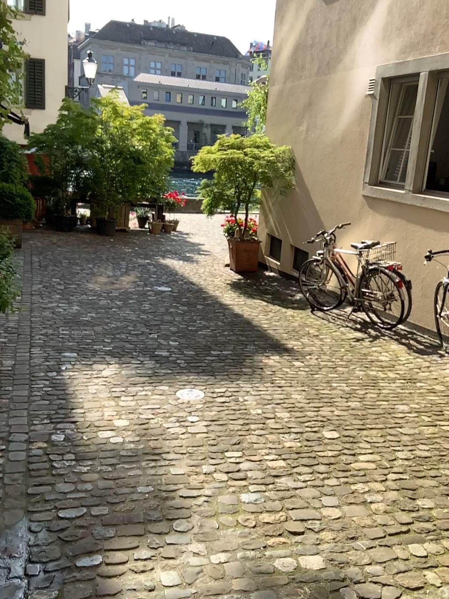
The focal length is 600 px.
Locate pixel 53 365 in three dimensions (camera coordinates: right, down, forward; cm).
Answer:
(-125, 49, 444)

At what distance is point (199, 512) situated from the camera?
8.68 feet

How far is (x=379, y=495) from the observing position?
9.43 feet

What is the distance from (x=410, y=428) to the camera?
3.70 metres

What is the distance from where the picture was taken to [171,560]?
7.59ft

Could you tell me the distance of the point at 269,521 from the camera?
261cm

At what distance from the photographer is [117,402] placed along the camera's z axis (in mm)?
3827

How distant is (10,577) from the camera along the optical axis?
219 cm

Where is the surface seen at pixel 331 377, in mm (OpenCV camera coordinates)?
(819, 595, 4585)

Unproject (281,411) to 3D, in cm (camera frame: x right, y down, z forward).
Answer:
(36, 72, 387)

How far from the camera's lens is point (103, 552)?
2.34 m

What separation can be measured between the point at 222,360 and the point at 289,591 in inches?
112

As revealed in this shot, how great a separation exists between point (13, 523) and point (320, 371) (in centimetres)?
276

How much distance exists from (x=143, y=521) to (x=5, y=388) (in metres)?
1.81

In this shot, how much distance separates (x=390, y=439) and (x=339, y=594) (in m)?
1.48

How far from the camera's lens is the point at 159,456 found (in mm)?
3132
